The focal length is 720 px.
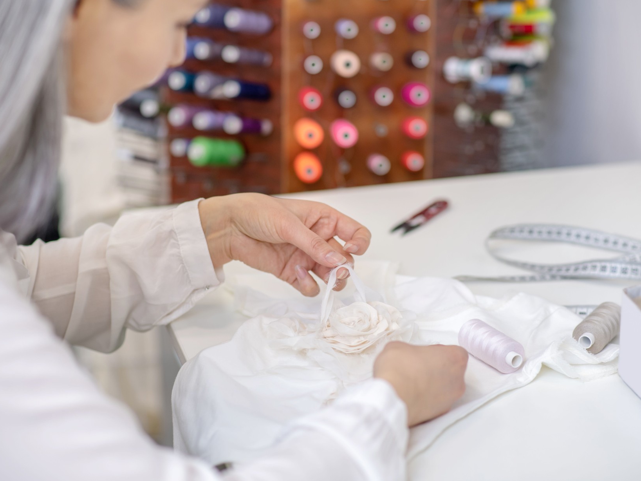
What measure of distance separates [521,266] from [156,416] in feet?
3.89

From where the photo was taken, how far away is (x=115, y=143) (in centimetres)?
226

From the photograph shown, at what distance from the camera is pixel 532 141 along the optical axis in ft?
6.77

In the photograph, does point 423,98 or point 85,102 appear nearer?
point 85,102

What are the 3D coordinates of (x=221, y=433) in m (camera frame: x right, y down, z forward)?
(-0.10, 0.20, 0.74)

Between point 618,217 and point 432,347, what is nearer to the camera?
point 432,347

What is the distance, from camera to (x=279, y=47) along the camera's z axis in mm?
1845

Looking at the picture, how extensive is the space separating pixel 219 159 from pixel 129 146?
36cm

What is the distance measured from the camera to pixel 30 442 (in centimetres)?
53

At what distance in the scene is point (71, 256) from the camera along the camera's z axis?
97 cm

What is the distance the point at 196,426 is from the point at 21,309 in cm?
26

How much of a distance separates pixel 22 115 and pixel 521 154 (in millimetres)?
1695

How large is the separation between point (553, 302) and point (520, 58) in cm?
99

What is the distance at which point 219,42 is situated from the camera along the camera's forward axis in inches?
74.1

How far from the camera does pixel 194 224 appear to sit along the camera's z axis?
97 centimetres

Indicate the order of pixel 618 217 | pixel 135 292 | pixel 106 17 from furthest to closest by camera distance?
pixel 618 217
pixel 135 292
pixel 106 17

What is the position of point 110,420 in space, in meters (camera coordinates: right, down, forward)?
(-0.16, 0.14, 0.55)

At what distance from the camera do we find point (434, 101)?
1974mm

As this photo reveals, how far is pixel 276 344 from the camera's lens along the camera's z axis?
85 centimetres

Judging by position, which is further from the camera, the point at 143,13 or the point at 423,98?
the point at 423,98

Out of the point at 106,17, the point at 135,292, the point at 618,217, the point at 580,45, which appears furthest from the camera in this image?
the point at 580,45

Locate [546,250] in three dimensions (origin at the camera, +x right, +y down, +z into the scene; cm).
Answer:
(38, 2, 120)

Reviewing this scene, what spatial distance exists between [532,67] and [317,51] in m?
0.56
